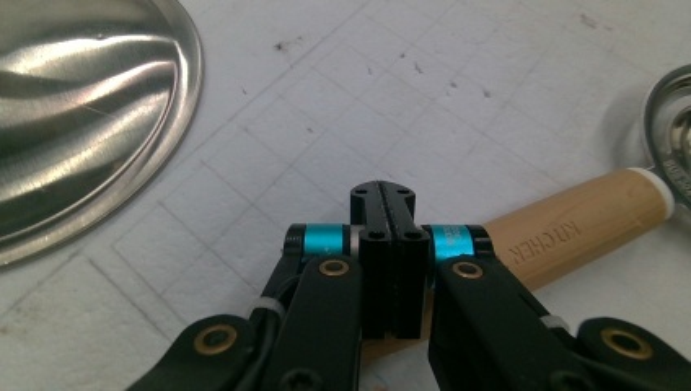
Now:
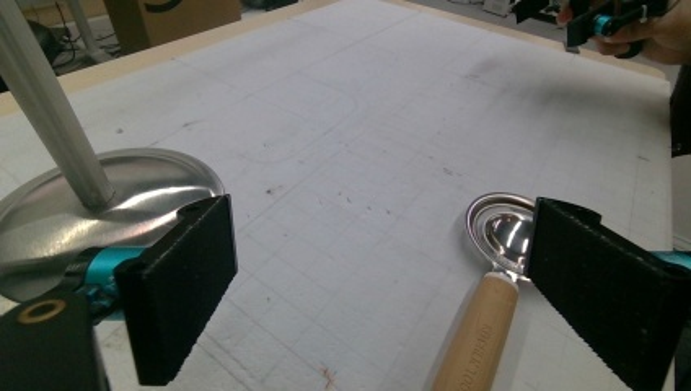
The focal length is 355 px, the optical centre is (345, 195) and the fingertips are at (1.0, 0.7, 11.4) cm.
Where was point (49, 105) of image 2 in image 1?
out of view
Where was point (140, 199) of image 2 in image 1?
[47, 57]
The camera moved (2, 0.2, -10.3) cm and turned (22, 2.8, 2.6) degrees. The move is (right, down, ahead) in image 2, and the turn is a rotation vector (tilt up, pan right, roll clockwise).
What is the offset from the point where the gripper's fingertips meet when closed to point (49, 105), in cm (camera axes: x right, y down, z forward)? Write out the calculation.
In image 1: out of view, so can't triangulate
Depth by eye ≈ 17.7 cm
Right of the camera ≈ -14.9 cm
Down from the camera ≈ -4.6 cm
Offset = (right, down, depth) - fingertips = (-14.9, -4.6, 17.7) - (1.0, 0.7, 11.4) = (-15.9, -5.3, 6.3) cm
If I closed now, would that point be between the fingertips? no
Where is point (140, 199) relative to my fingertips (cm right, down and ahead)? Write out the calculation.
In image 1: (47, 57)
Lens distortion: small
Corrected for the turn = (47, 57) rotated by (-22, -2.8, -2.6) degrees = (34, 211)
Shift in x = 34 - 140 = -106 px
Pixels from centre = 34 - 345 = -311 px
Depth = (focal length · move right - pixels from centre · move ahead) / shift = (355 · 2 - (-311) · (-10.3)) / (-106) = (710 - 3203.3) / (-106) = -2493.3 / (-106) = 23.5 cm
Right of the camera = (x - centre x) · depth / focal length = (140 - 345) · 23.5 / 355 = -13.6 cm
Down from the camera = (y - centre y) · depth / focal length = (199 - 195) · 23.5 / 355 = 0.3 cm
Offset = (right, down, depth) - fingertips = (-13.6, 0.3, 23.5) - (1.0, 0.7, 11.4) = (-14.6, -0.4, 12.1) cm
If I closed now, would that point be between the fingertips? no
